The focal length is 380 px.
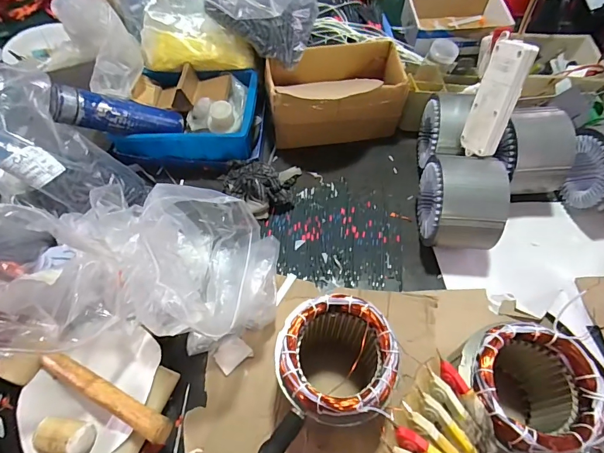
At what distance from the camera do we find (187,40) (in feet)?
2.623

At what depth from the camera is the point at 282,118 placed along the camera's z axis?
30.50 inches

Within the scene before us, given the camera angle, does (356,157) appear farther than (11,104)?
Yes

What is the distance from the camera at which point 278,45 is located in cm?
77.9

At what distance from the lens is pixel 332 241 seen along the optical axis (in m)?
0.727

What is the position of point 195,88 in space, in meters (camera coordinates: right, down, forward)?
(-0.229, -0.299, 0.828)

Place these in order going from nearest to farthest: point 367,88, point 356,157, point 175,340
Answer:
point 175,340
point 367,88
point 356,157

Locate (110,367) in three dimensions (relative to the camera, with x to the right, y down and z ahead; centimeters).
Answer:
(-29.0, 21.4, 58.2)

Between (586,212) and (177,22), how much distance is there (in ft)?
2.936

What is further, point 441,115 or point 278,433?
point 441,115

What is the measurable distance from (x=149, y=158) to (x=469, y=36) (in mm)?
852

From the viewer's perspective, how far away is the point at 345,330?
1.951 feet

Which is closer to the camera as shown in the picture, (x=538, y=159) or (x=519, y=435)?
(x=519, y=435)

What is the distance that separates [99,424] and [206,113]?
568 mm

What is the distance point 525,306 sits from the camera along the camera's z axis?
0.646 m

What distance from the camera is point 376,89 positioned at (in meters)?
0.758

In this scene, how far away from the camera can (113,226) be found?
24.03 inches

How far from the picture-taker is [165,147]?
78.4cm

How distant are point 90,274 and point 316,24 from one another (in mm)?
735

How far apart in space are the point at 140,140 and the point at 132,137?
0.015 metres

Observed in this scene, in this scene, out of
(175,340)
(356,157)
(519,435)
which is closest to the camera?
(519,435)

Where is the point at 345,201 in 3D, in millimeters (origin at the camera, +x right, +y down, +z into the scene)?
(87, -50, 778)

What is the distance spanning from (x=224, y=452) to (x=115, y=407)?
0.160 metres
